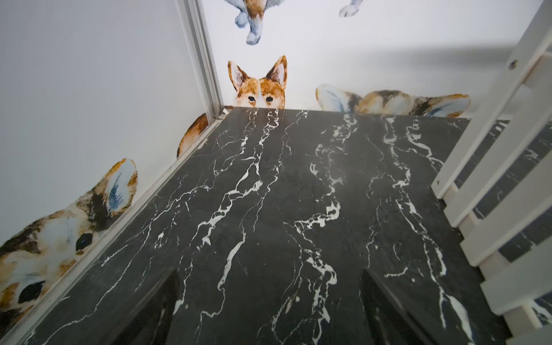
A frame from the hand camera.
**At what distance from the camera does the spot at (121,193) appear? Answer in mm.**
The depth is 309 mm.

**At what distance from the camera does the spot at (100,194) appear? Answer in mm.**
The depth is 279 mm.

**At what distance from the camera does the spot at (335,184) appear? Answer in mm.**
The depth is 266 mm.

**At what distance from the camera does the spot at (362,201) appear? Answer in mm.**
The depth is 240 mm.

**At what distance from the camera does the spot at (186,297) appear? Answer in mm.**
The depth is 176 mm.

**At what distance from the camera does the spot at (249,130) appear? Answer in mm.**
The depth is 395 mm.

